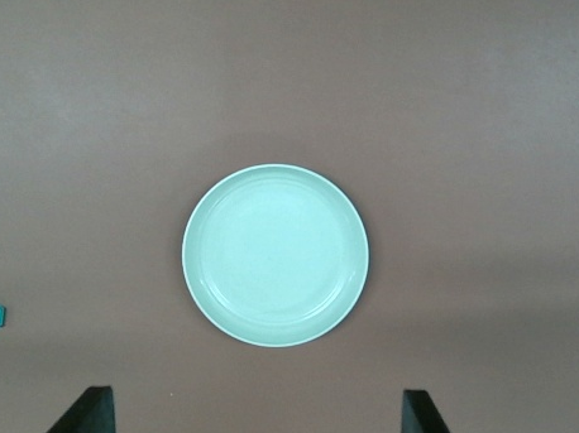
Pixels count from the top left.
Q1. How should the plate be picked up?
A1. Grip it gently by the rim and keep it level as you lift.

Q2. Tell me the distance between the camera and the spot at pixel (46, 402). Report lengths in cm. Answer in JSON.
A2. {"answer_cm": 57.1}

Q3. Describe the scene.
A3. A round, pale mint-green plate sits near the middle of a plain brownish-grey surface. Two dark gripper fingers show at the bottom edge, and a small teal object is just visible at the left edge.

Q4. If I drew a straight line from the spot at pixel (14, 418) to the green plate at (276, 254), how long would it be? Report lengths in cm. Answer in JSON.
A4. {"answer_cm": 37.0}

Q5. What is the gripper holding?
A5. Nothing; it's empty.

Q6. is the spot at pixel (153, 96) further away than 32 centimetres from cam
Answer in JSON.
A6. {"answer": true}

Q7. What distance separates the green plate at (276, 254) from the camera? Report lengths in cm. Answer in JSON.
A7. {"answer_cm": 54.1}

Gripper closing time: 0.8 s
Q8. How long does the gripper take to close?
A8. The gripper takes 0.8 s to close.

